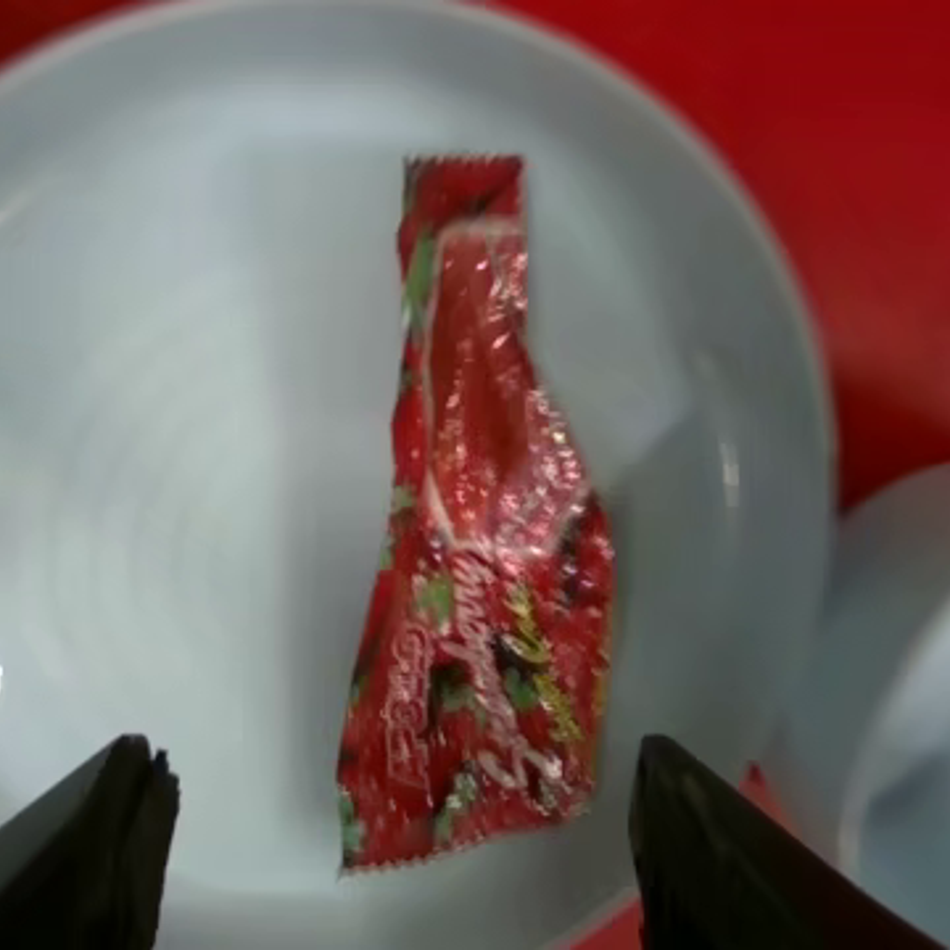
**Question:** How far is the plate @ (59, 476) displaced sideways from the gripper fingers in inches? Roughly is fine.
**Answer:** 2 inches left, more or less.

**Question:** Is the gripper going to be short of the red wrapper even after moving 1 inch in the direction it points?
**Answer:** Yes.

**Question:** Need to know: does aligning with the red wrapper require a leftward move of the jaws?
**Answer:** No.

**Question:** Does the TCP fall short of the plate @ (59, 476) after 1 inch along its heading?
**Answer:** Yes.

